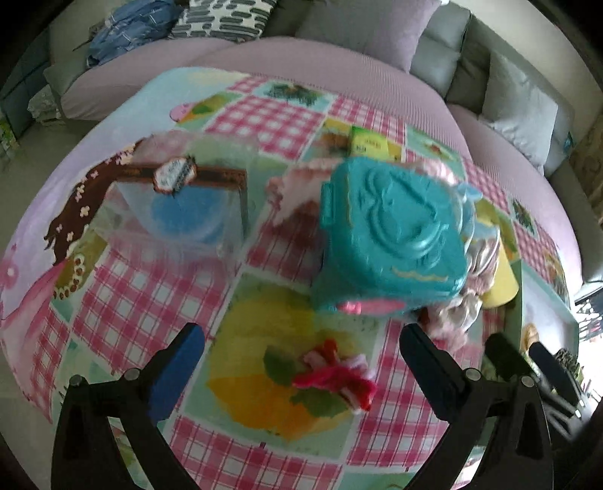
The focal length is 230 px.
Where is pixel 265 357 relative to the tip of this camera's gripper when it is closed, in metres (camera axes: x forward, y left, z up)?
(0.017, 0.024, -0.032)

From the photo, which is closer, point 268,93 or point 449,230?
point 449,230

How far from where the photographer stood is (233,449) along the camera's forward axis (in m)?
0.112

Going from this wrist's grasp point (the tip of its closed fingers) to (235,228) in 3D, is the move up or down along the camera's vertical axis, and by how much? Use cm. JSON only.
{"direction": "up", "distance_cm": 5.6}

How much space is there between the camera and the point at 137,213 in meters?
0.118

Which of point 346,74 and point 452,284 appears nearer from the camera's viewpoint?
point 452,284

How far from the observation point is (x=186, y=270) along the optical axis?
0.165 metres

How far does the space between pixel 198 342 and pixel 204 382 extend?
6.1 cm

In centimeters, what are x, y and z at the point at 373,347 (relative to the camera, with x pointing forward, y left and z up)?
(16.2, -5.6, -6.7)

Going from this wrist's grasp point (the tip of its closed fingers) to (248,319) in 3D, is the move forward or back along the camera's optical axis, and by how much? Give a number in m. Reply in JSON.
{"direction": "forward", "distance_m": 0.027}

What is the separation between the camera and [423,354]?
3.15 inches

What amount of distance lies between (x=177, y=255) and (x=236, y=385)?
3.72 inches

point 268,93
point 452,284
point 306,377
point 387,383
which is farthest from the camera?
point 268,93

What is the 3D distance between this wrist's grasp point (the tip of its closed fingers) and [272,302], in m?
0.041

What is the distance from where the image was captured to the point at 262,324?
158 millimetres

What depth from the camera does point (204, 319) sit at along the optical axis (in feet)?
0.501

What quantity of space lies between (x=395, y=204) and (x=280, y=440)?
162mm

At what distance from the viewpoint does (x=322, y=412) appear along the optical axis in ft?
0.443

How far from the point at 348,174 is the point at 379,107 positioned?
36.3cm

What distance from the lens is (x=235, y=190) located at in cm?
12.6

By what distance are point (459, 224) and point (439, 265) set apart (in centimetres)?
4.3

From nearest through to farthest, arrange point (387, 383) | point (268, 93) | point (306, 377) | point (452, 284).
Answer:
point (452, 284) < point (306, 377) < point (387, 383) < point (268, 93)

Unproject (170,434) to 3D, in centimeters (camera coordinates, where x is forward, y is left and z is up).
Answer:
(10.7, 9.1, -12.2)

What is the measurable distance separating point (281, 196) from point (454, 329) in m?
0.181

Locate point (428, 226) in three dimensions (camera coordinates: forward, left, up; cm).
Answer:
(10.1, -6.3, 1.6)

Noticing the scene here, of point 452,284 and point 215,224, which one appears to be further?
point 215,224

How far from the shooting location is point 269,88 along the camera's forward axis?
298 millimetres
